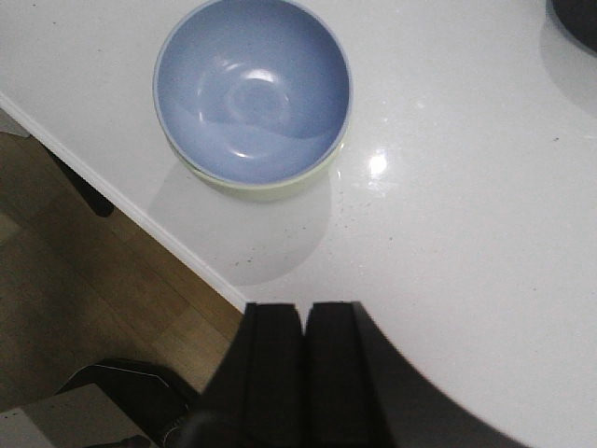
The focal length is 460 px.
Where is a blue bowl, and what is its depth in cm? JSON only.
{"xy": [252, 79], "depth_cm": 36.7}
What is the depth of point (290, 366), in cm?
8.8
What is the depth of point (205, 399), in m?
0.08
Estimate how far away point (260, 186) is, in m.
0.30
